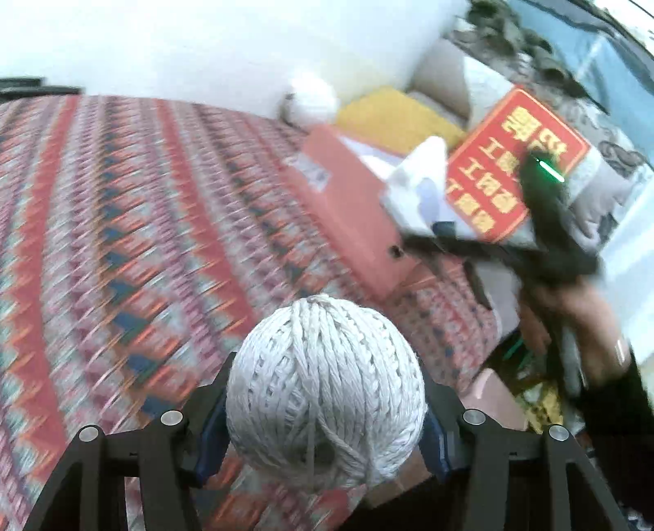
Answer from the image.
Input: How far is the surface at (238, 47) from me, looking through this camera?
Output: About 588 millimeters.
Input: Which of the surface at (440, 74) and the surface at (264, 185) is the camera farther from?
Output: The surface at (440, 74) sits farther back.
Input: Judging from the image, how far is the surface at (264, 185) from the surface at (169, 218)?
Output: They're about 198 millimeters apart.
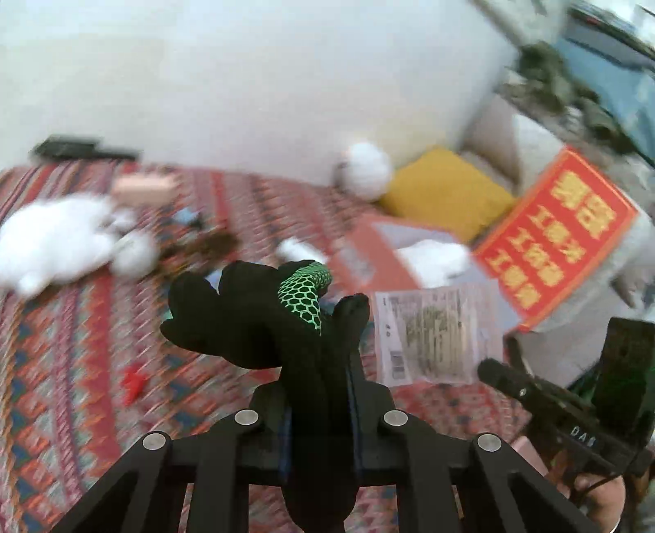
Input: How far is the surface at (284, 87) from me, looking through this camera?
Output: About 660 millimeters.
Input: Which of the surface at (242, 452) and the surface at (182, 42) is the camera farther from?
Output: The surface at (182, 42) sits farther back.
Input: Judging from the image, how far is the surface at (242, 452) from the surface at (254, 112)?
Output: They're about 785 millimeters apart.
